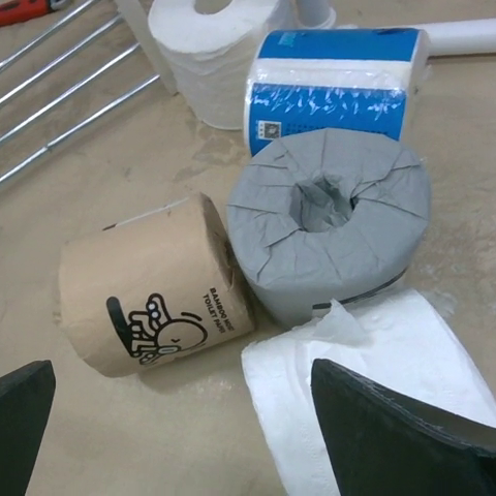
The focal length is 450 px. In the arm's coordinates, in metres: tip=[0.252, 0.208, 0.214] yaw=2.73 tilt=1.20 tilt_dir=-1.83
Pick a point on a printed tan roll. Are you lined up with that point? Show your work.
Printed tan roll: pixel (154, 291)
Going straight down, the gripper lands at: (247, 399)
Gap right in the picture ≈ -0.059 m
Gap up in the picture ≈ 0.069 m
Picture right, in the arm's axes = (cos(yaw), sin(yaw)) = (cos(2.73), sin(2.73)) = (-0.916, 0.400)
Picture up, in the arm's axes = (-sin(yaw), cos(yaw)) = (-0.400, -0.916)
Move = gap right × picture right + gap up × picture up = -0.059 × (-0.916, 0.400) + 0.069 × (-0.400, -0.916) = (0.026, -0.087) m
Target = tip + move = (0.252, 0.208) + (0.026, -0.087) = (0.278, 0.121) m
Length of the move = √(0.026² + (-0.087)²) = 0.091 m
Lined up (within 0.02 m)? 0.091 ≥ 0.02, so no
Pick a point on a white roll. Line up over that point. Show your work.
White roll: pixel (209, 31)
Going straight down, the gripper lands at: (247, 399)
Gap right in the picture ≈ -0.012 m
Gap up in the picture ≈ 0.269 m
Picture right, in the arm's axes = (cos(yaw), sin(yaw)) = (cos(2.73), sin(2.73)) = (-0.916, 0.400)
Picture up, in the arm's axes = (-sin(yaw), cos(yaw)) = (-0.400, -0.916)
Move = gap right × picture right + gap up × picture up = -0.012 × (-0.916, 0.400) + 0.269 × (-0.400, -0.916) = (-0.097, -0.251) m
Target = tip + move = (0.252, 0.208) + (-0.097, -0.251) = (0.155, -0.043) m
Length of the move = √((-0.097)² + (-0.251)²) = 0.269 m
Lined up before the move (within 0.02 m)? 0.269 ≥ 0.02, so no
